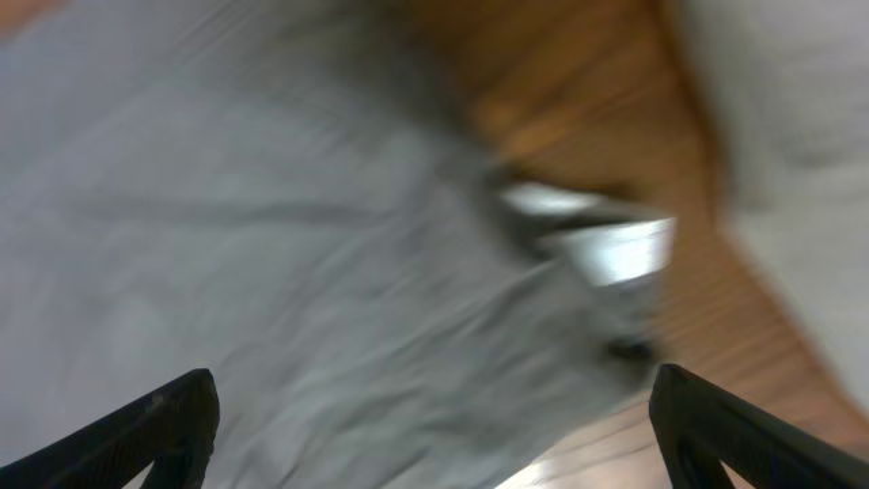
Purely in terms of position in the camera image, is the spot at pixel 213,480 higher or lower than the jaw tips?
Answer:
Lower.
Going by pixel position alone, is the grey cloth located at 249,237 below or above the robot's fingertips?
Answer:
Above.
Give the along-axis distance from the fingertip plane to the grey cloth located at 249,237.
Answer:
131 millimeters.
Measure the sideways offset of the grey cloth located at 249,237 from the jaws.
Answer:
Left: 93 millimeters.
